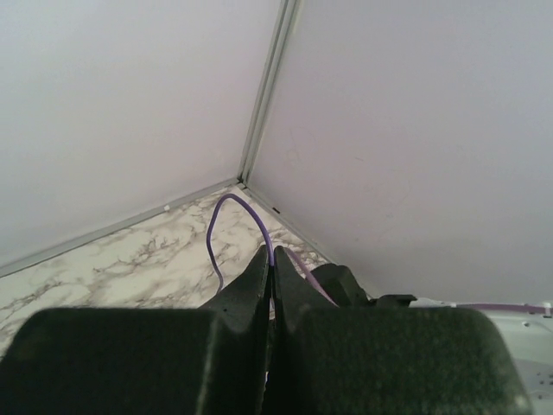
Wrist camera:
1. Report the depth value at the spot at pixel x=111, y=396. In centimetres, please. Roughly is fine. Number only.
3
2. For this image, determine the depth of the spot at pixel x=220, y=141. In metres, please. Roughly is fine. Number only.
0.94
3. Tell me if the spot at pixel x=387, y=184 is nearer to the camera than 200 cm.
yes
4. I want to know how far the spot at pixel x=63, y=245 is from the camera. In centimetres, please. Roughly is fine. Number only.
73
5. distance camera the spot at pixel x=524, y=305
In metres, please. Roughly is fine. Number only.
0.41
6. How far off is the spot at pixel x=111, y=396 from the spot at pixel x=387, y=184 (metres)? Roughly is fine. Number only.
0.82
